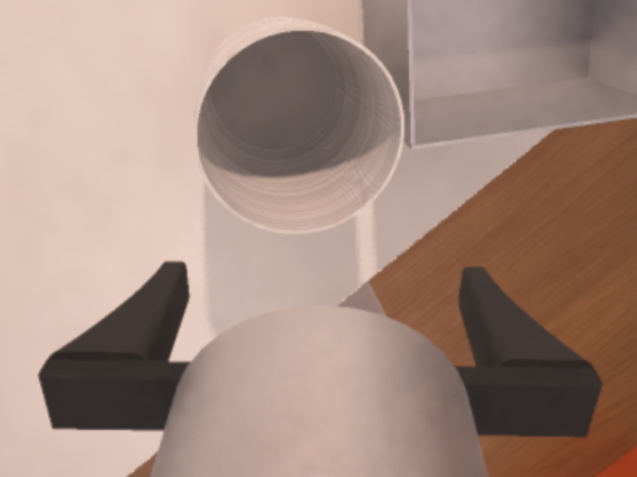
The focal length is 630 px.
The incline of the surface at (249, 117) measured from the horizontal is 0 degrees.
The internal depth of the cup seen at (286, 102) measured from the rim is 9.8 centimetres.
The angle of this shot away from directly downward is 28 degrees.
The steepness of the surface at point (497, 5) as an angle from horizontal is 0 degrees.
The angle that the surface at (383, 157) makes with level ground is 89 degrees.
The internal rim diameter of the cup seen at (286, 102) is 8.8 centimetres.
